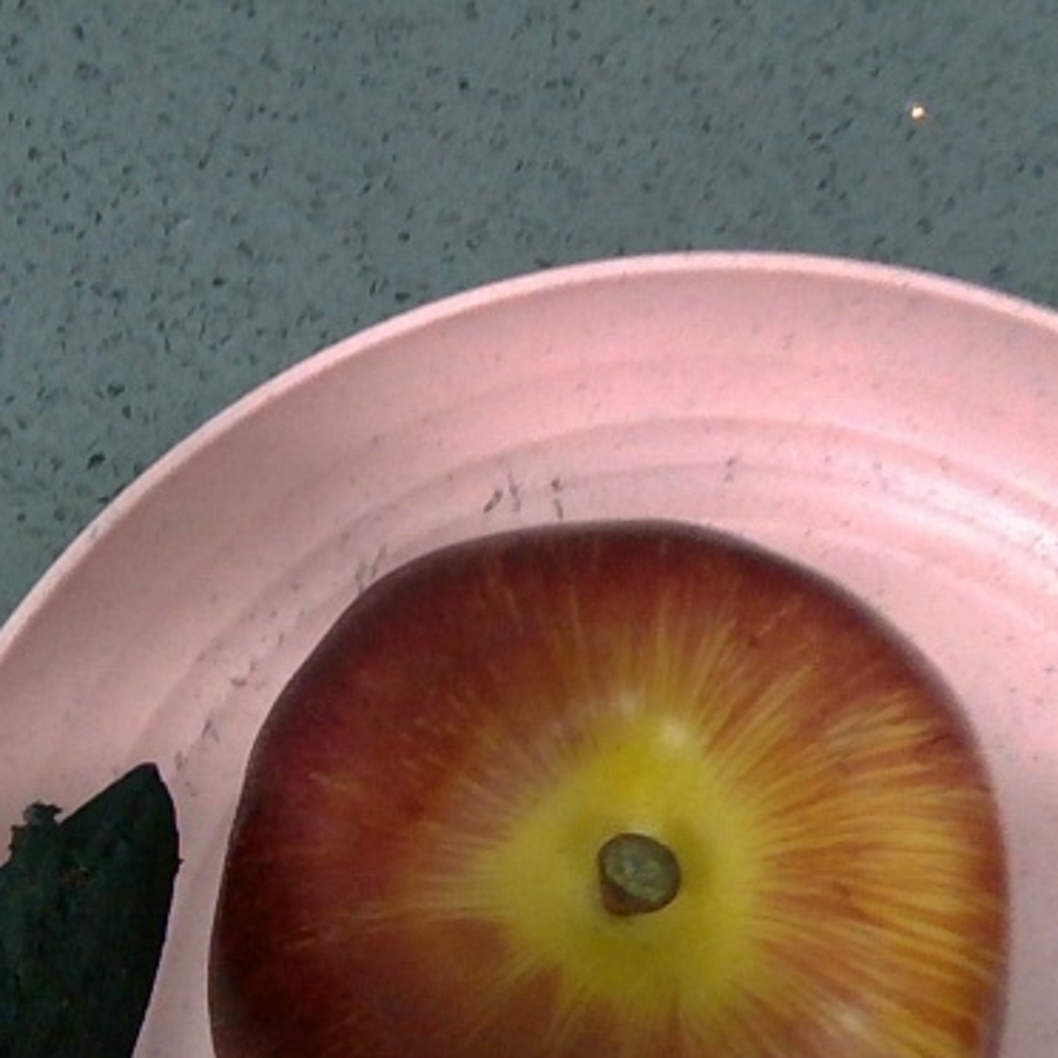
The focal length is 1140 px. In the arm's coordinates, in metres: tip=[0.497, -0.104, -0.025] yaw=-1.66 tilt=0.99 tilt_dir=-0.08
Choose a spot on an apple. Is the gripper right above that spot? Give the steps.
Apple: at (610, 937)
Going straight down, the gripper lands at: (645, 812)
Offset right in the image ≈ -0.004 m
Offset up in the image ≈ -0.013 m
Image right, in the arm's axes = (cos(yaw), sin(yaw)) = (cos(-1.66), sin(-1.66)) = (-0.089, -0.996)
Image up, in the arm's axes = (-sin(yaw), cos(yaw)) = (0.996, -0.089)
Move = offset right · image right + offset up · image up = -0.004 · (-0.089, -0.996) + (-0.013) · (0.996, -0.089) = (-0.013, 0.005) m
New position = tip + move = (0.497, -0.104) + (-0.013, 0.005) = (0.484, -0.099) m
Length of the move = √((-0.013)² + 0.005²) = 0.014 m
Lined up (within 0.02 m)? 0.014 < 0.02, so yes
